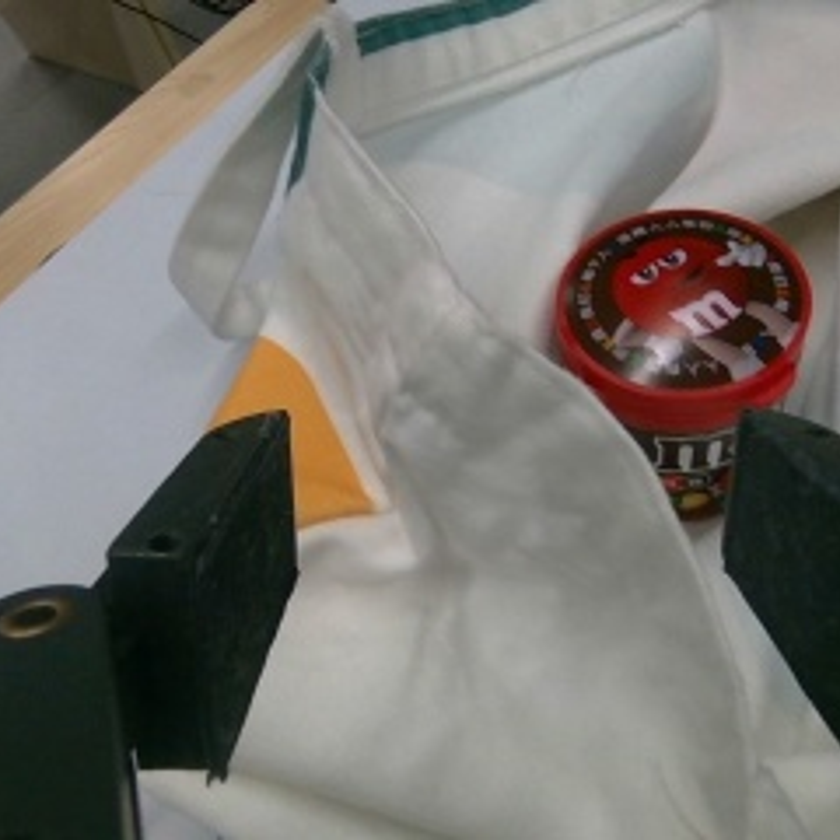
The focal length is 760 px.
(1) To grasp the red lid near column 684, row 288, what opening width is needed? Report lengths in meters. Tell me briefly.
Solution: Roughly 0.061 metres.
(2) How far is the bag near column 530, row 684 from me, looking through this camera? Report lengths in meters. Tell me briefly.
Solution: Estimated at 0.166 metres.
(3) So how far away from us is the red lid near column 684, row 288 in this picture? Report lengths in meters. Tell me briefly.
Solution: Approximately 0.194 metres.
